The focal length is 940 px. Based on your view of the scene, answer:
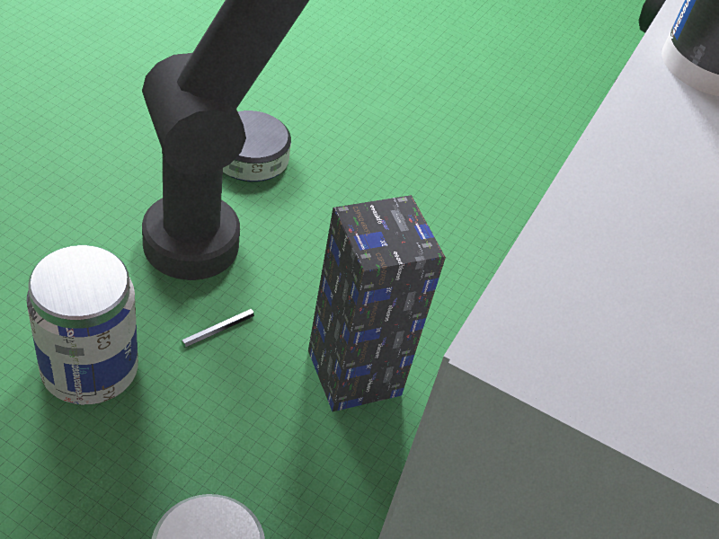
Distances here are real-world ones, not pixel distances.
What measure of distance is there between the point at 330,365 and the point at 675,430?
427mm

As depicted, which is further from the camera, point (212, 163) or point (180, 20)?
point (180, 20)

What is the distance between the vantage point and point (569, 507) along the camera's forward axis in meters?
0.447

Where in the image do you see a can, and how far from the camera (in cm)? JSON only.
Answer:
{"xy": [261, 148], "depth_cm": 99.4}

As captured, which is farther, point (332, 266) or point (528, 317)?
point (332, 266)

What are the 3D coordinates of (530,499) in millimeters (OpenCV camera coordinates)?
(84, 113, 459)

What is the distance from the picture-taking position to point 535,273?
469 mm

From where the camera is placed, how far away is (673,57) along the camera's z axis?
60.2 centimetres

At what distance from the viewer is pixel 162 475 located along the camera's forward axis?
0.766 metres

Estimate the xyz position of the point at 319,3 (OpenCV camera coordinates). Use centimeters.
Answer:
(-5.4, -35.7, 125.4)

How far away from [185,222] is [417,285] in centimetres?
25.7

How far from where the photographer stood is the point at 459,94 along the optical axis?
1.165m

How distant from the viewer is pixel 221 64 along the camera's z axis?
2.474ft

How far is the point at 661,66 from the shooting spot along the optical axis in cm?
61.0

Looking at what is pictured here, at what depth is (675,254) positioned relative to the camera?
1.617 ft

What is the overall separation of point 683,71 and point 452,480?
30.6 centimetres

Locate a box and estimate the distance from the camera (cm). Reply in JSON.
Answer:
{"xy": [373, 299], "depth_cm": 72.1}

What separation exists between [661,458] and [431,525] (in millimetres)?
157

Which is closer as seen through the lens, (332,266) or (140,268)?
(332,266)
